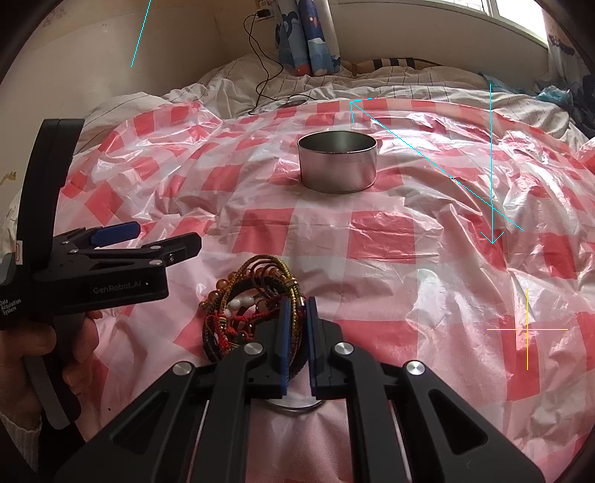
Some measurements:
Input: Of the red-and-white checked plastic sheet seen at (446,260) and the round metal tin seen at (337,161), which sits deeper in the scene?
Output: The round metal tin
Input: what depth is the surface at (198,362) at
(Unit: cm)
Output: 13.5 cm
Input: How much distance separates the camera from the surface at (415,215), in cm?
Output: 19.2 cm
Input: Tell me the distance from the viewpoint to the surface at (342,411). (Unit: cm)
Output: 10.0 cm
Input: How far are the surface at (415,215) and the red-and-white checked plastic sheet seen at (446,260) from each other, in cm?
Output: 5.6 cm
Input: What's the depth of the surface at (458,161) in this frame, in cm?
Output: 24.6 cm
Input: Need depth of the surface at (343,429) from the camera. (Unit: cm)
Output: 9.0 cm
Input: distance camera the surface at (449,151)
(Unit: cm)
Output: 28.3 cm
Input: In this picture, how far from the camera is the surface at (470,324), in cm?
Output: 10.7 cm
